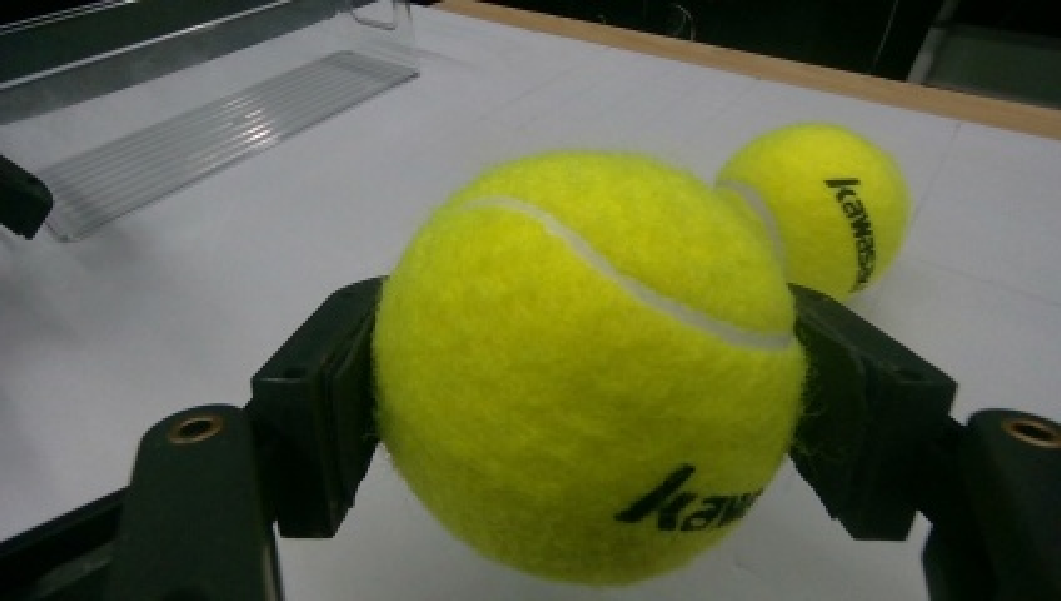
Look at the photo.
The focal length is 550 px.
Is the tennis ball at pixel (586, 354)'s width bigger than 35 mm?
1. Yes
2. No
1.
